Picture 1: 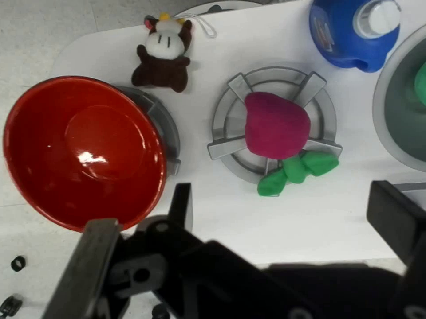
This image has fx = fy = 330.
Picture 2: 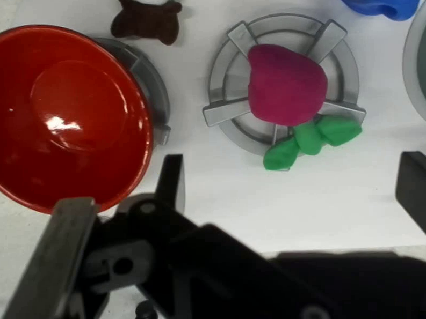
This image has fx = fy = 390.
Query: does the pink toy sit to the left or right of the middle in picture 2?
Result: right
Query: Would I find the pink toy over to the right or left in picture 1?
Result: right
